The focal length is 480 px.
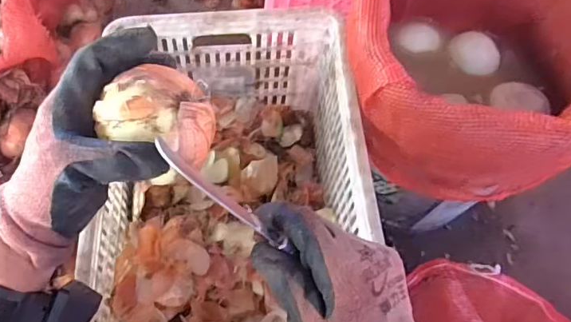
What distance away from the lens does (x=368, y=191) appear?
1.980ft

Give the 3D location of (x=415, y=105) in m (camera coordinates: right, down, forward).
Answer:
(0.137, -0.060, 0.571)

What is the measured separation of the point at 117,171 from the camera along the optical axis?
0.282m

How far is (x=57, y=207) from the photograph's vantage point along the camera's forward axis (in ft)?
0.935

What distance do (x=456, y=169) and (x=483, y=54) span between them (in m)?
0.216

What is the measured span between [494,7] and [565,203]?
43.7 centimetres

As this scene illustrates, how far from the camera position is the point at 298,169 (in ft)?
2.891

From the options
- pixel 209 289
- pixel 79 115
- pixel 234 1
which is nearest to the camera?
pixel 79 115

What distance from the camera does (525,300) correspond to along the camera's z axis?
84.0 centimetres

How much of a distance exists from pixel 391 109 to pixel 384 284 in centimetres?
31.8

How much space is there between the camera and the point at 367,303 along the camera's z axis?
12.11 inches

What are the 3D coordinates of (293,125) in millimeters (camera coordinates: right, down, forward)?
(7, -67, 923)

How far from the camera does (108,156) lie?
0.278m

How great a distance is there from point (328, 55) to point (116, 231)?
0.416 m

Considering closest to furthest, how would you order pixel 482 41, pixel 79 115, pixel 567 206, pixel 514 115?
pixel 79 115 → pixel 514 115 → pixel 482 41 → pixel 567 206

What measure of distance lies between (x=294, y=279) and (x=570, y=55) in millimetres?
588

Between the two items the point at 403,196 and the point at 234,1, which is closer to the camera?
the point at 403,196

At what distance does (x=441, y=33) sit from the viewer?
801 mm

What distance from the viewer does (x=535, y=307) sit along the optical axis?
836mm

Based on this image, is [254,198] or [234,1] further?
[234,1]

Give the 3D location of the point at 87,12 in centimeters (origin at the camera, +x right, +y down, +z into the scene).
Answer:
(-42.4, -31.7, 96.1)

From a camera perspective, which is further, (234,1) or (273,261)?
(234,1)

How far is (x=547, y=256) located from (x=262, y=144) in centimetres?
54.6
